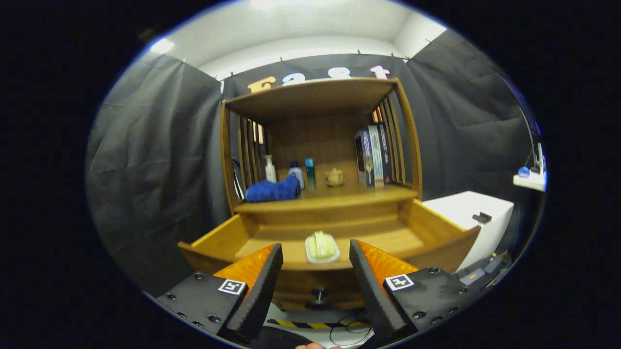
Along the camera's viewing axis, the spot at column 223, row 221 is 111.6 cm out.
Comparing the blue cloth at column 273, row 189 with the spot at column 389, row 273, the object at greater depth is the blue cloth at column 273, row 189.
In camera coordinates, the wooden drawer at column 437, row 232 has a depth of 26.4 cm.
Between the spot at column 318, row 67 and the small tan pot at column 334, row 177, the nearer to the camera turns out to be the small tan pot at column 334, row 177.
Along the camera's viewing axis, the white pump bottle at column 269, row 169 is 72.9 cm out.
